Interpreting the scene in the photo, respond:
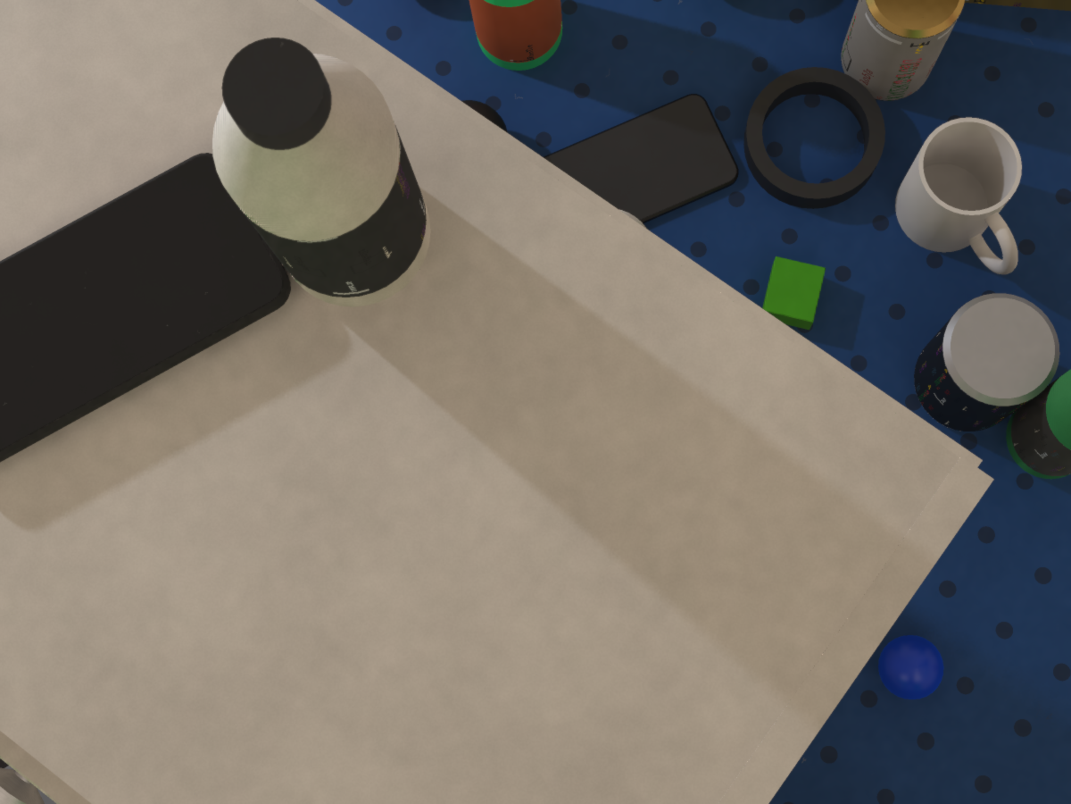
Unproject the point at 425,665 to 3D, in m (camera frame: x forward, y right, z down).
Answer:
(0.589, -0.040, 0.096)

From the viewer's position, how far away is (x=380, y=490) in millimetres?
601

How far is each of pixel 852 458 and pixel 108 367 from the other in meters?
0.279

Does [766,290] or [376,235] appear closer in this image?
[376,235]

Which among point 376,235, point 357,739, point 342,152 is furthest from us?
point 357,739

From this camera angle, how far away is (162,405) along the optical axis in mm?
611

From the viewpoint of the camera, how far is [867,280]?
1158 millimetres

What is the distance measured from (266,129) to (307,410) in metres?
0.162

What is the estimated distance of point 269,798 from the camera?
0.583m

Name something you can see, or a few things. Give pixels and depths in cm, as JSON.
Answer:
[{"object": "bottle", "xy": [320, 171], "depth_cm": 49.5}, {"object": "phone", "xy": [654, 159], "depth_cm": 117.3}]

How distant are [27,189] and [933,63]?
28.12 inches

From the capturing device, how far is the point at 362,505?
0.600 metres

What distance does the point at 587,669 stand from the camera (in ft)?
1.922

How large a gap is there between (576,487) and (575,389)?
37mm

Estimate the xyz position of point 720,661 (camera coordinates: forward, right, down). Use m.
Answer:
(0.584, 0.067, 0.094)

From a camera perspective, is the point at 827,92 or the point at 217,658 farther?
the point at 827,92

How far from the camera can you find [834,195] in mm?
1146

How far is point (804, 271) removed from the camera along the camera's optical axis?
113.6cm
